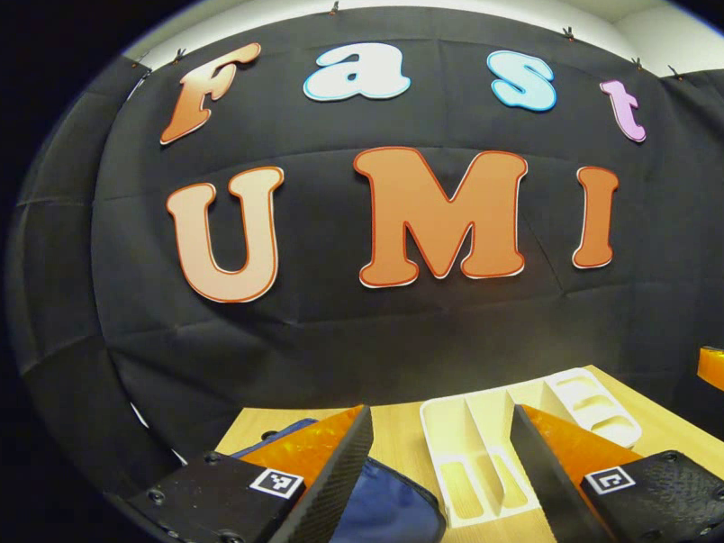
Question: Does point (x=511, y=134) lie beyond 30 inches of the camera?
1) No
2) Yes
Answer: 1) No

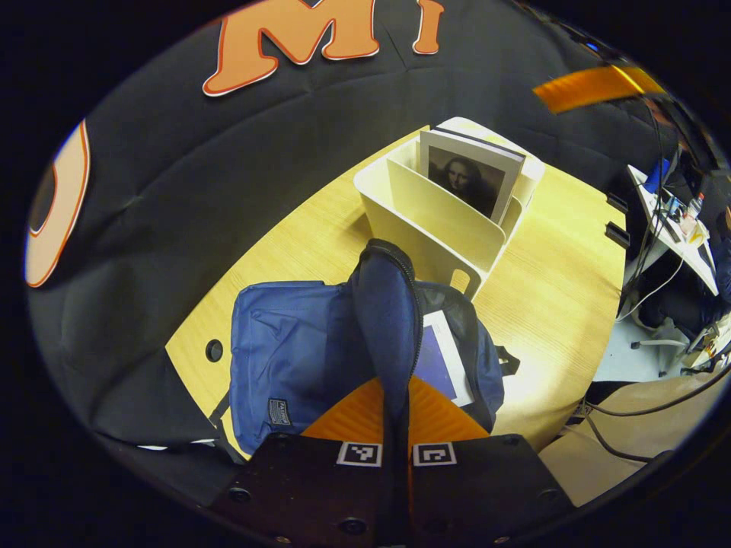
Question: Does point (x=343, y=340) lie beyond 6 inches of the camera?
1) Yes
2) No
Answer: 1) Yes

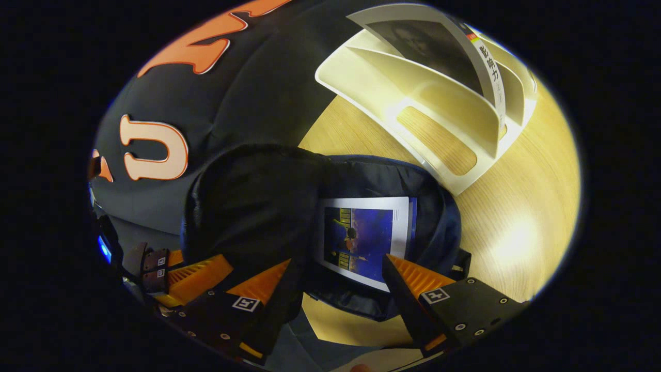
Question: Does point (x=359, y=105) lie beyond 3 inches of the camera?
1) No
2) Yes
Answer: 2) Yes

